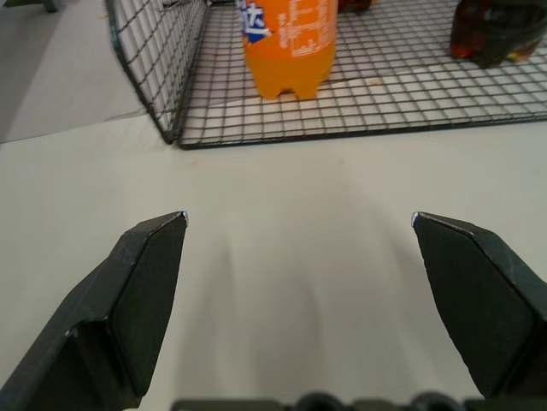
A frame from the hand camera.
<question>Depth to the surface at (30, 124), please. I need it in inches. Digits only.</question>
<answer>8.9</answer>
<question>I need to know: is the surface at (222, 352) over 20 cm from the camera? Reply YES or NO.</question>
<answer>NO</answer>
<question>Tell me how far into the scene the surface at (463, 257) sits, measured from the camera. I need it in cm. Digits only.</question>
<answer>7.9</answer>
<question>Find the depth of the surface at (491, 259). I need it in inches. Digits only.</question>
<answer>2.8</answer>
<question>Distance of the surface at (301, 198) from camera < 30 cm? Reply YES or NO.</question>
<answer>YES</answer>
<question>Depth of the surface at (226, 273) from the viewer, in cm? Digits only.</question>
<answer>13.9</answer>
